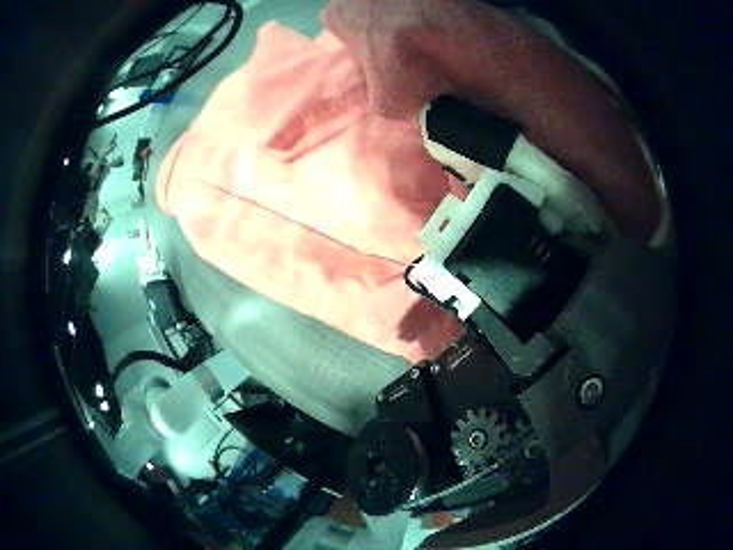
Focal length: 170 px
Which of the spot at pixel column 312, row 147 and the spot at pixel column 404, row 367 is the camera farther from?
the spot at pixel column 404, row 367
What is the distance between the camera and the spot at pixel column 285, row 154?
9.8 centimetres
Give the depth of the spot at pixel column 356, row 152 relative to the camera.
9.1 centimetres
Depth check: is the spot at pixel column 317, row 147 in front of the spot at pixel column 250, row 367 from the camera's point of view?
yes
